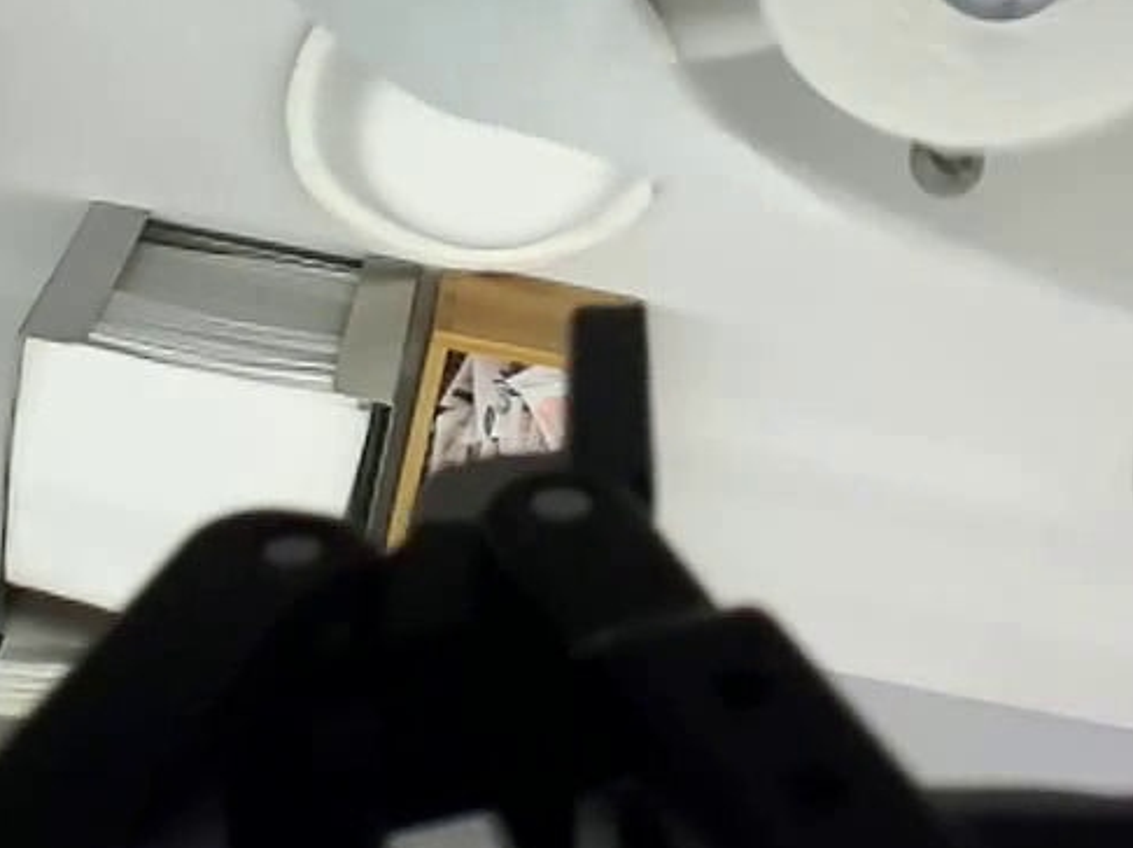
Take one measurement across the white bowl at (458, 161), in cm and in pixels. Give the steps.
Physical size ≈ 13.4 cm
Opposite edges: (283, 107), (587, 249)
Apparent size = √((587 - 283)² + (249 - 107)²) = 336 px
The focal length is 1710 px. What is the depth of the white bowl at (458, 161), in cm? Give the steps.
Depth = focal length · physical size / apparent size = 1710 · 13.4 / 336 = 68.2 cm
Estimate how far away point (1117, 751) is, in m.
0.834
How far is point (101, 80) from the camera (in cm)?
68.4
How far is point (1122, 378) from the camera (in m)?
0.753
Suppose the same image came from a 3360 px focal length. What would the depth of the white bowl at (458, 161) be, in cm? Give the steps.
Depth = focal length · physical size / apparent size = 3360 · 13.4 / 336 = 134.0 cm
